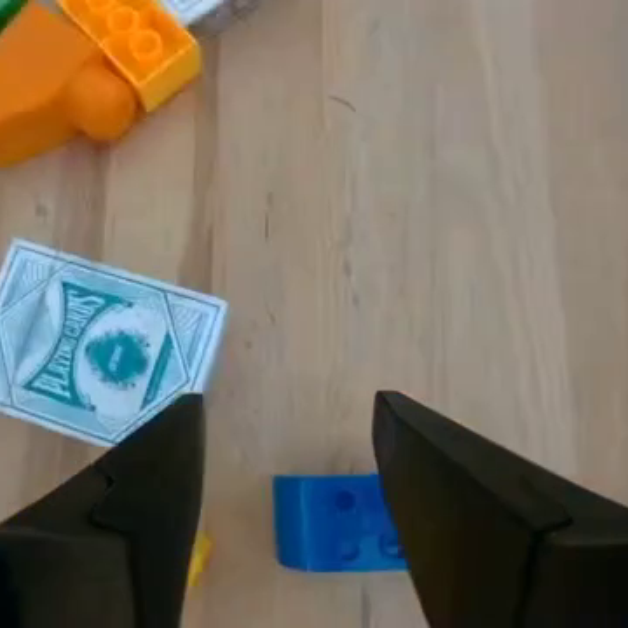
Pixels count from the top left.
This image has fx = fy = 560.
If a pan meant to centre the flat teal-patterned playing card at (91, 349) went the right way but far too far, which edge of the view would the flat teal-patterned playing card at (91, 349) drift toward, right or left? right
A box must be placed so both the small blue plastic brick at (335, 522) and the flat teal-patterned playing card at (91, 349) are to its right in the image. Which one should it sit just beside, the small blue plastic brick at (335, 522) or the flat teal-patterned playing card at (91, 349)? the flat teal-patterned playing card
